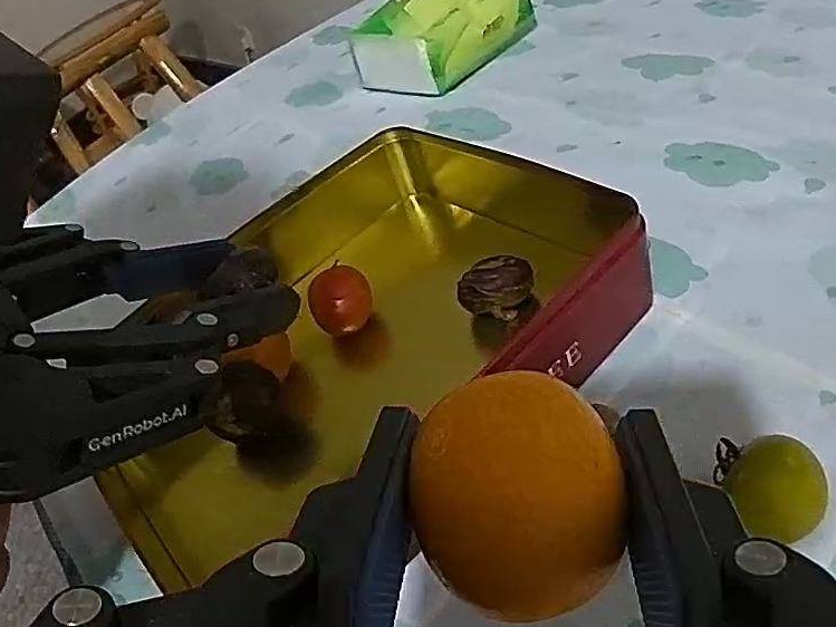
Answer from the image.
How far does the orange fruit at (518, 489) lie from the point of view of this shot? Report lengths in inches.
Approximately 3.7in.
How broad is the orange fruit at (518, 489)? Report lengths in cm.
About 3.3cm, judging by the image.
